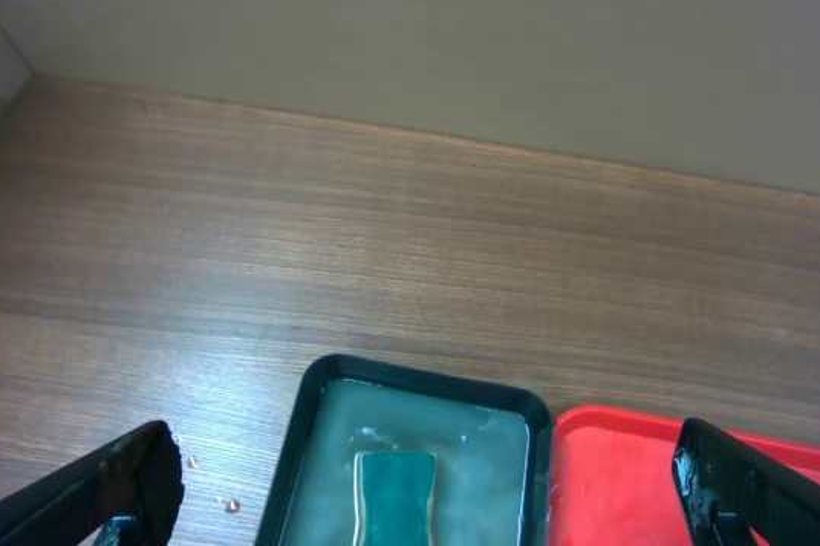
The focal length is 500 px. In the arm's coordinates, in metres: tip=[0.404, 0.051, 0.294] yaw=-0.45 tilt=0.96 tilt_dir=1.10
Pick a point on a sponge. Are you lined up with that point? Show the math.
Sponge: at (401, 493)
Spot straight below the gripper: (413, 516)
Offset right in the image ≈ -0.008 m
Offset up in the image ≈ 0.015 m
Image right, in the arm's axes = (cos(yaw), sin(yaw)) = (cos(-0.45), sin(-0.45)) = (0.900, -0.435)
Image up, in the arm's axes = (-sin(yaw), cos(yaw)) = (0.435, 0.900)
Move = offset right * image right + offset up * image up = -0.008 * (0.900, -0.435) + 0.015 * (0.435, 0.900) = (-0.001, 0.017) m
Target = tip + move = (0.404, 0.051) + (-0.001, 0.017) = (0.403, 0.068) m
Length of the move = sqrt((-0.001)^2 + 0.017^2) = 0.017 m
Lined up (within 0.02 m)? 0.017 < 0.02, so yes
